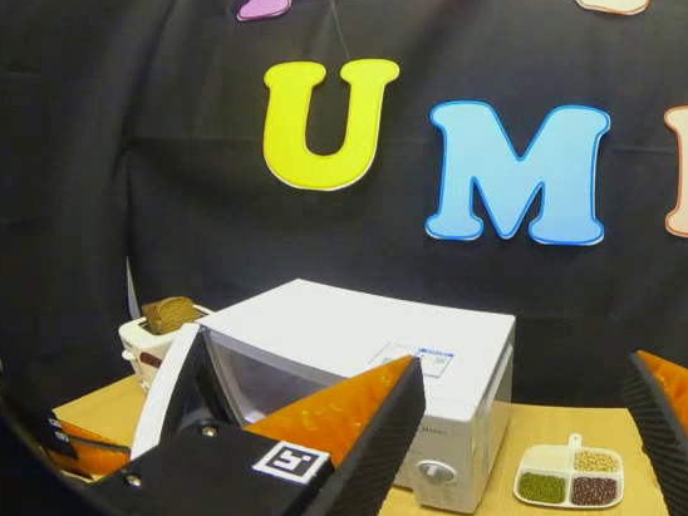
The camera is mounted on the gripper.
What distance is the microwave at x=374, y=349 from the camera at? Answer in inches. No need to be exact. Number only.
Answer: 19
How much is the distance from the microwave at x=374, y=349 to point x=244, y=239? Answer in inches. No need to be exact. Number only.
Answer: 23
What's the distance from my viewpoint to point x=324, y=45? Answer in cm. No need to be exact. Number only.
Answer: 79
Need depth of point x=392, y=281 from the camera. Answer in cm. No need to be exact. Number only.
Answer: 80
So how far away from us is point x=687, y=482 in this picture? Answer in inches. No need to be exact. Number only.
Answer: 2
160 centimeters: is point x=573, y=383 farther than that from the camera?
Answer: no
